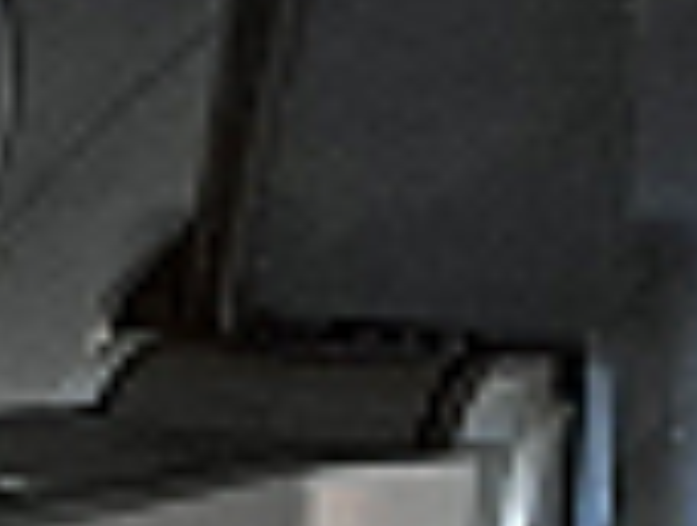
depth check: the surface at (531, 299) vs the surface at (55, 238), which is farther
surface at (55, 238)
Would you say the surface at (238, 140) or the surface at (678, 128) is farther from the camera?
surface at (238, 140)
Which object lies further away from the lens, the surface at (409, 422) or the surface at (287, 507)?
surface at (409, 422)
what depth is the surface at (67, 250) at
(in cm) Just the number.
50.6
Tell me the distance between the surface at (67, 250) and the surface at (409, 422). (in cm) Just the number.
23.3
how far between the surface at (238, 140) and the surface at (678, 128)
(in cm) Just the number.
20.1
Not the pixel distance, the real one: how far is the surface at (55, 238) from the surface at (531, 299) (cm)? Just the number.
22.3
